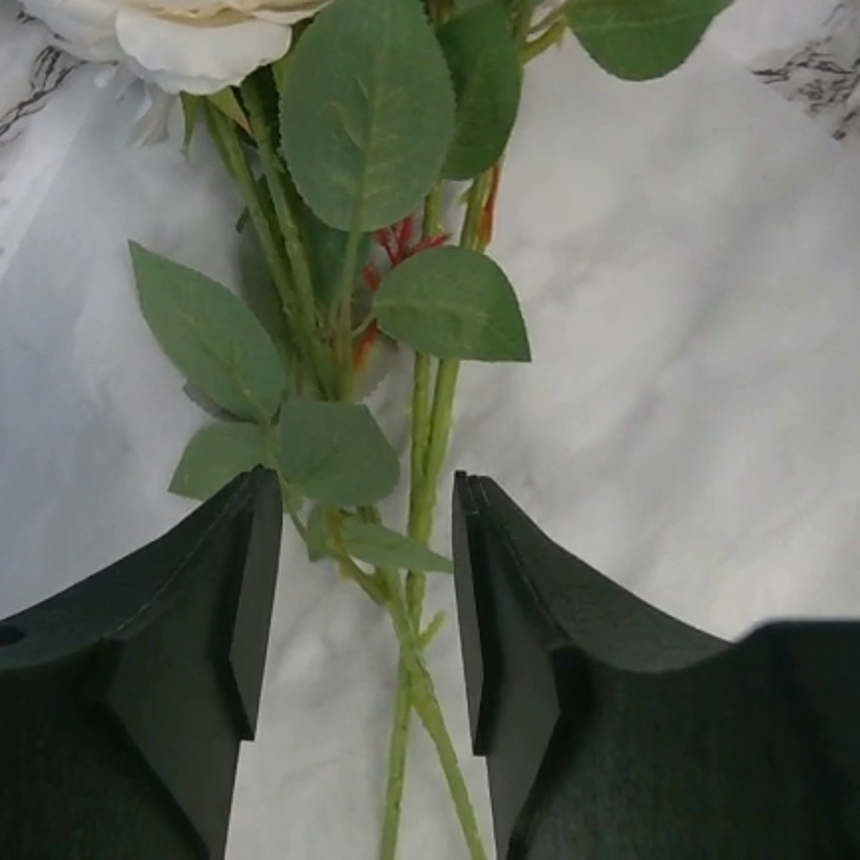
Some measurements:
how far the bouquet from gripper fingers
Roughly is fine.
3 inches
